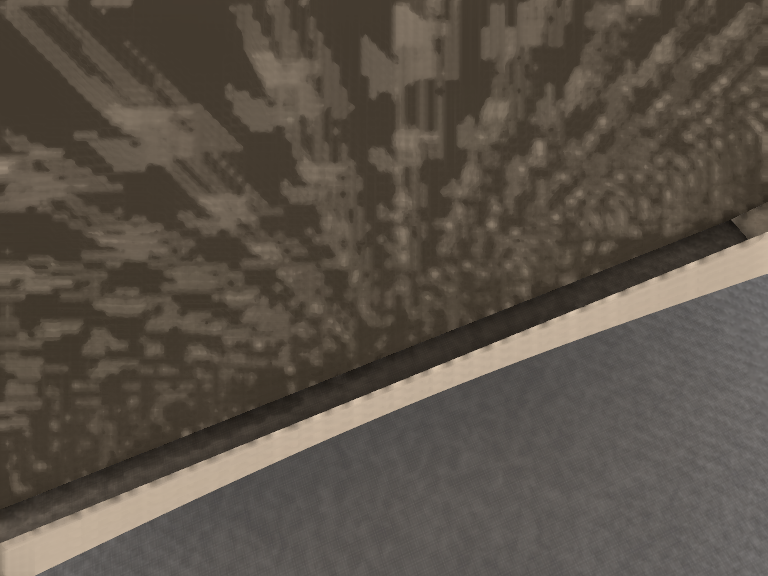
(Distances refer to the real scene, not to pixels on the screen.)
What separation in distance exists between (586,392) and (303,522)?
1.054m

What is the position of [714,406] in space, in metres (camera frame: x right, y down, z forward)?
(1.140, 0.409, 1.025)

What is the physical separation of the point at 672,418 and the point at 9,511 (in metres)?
2.262

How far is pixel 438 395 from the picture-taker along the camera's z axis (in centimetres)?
106.4

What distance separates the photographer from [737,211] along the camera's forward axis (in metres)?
1.029

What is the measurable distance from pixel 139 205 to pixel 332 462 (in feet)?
3.581

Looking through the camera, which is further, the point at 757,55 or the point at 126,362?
the point at 126,362

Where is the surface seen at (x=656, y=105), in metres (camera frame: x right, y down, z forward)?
(0.177, -0.119, 0.193)

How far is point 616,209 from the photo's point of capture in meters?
0.397

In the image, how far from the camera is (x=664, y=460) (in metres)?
0.981

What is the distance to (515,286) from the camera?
700 mm

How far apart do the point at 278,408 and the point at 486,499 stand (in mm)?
762

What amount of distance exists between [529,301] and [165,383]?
1154mm

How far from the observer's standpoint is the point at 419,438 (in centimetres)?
102.3

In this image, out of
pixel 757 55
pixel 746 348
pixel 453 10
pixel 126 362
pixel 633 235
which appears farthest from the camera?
pixel 746 348

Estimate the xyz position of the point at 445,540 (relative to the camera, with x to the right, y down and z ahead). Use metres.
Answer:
(0.193, 0.793, 0.933)

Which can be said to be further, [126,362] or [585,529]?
[585,529]

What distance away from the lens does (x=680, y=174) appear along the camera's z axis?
0.358 meters

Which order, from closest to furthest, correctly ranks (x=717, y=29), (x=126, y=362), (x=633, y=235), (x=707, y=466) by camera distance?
(x=717, y=29)
(x=126, y=362)
(x=633, y=235)
(x=707, y=466)

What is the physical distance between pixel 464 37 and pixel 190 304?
21.5cm

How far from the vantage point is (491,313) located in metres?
1.105

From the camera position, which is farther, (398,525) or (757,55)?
(398,525)

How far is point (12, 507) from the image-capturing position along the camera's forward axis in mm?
998
